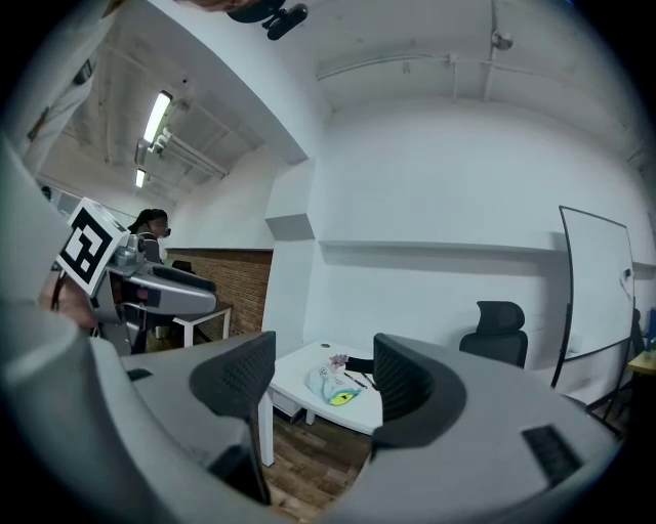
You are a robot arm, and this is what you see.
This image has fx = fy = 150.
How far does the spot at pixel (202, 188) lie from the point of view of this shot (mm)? Somewhere near 2833 millimetres.
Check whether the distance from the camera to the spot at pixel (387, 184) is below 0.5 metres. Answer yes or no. no
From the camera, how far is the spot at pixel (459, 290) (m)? It's roughly 0.792 metres from the lens.
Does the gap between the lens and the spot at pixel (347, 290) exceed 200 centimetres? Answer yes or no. no
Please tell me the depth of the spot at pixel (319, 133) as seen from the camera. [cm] It's 122.0 centimetres away.
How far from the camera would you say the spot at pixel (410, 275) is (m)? It's roughly 0.949 metres from the lens.
